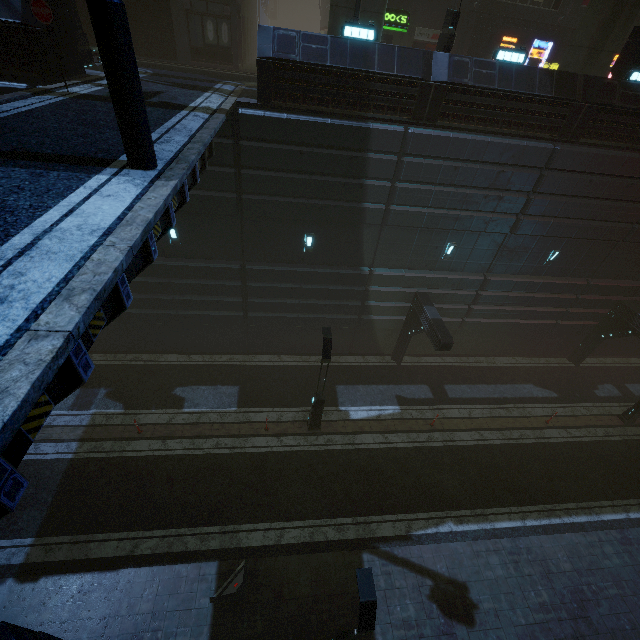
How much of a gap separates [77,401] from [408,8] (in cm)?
2655

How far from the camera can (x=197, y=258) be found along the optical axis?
1419 centimetres

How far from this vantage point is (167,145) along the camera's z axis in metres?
6.05

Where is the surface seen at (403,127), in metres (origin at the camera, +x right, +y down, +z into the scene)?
(3.00, -6.92, 11.51)

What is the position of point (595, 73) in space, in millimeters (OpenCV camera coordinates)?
(12457, -11145, 14469)

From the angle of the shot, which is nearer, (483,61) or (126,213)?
(126,213)

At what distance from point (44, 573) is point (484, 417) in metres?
19.0

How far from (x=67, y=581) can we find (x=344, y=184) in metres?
16.5

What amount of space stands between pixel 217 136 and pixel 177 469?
12947mm

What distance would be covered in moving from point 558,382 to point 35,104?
84.5 feet

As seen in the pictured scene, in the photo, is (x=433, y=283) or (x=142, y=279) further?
(x=433, y=283)

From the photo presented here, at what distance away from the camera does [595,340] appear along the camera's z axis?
768 inches

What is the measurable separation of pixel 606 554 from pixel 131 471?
755 inches

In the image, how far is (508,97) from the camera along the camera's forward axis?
38.0 feet

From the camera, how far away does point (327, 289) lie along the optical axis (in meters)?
15.7

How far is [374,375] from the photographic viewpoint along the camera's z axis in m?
18.2

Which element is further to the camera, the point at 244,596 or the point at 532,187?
the point at 532,187

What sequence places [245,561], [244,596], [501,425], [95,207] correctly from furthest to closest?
[501,425]
[245,561]
[244,596]
[95,207]

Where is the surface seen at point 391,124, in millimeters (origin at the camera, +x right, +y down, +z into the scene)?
(2590, -7083, 11594)

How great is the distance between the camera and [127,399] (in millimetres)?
15352

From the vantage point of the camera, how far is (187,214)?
12.9 meters

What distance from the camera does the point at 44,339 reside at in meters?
2.22

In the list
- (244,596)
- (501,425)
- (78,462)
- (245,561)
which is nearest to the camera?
(244,596)
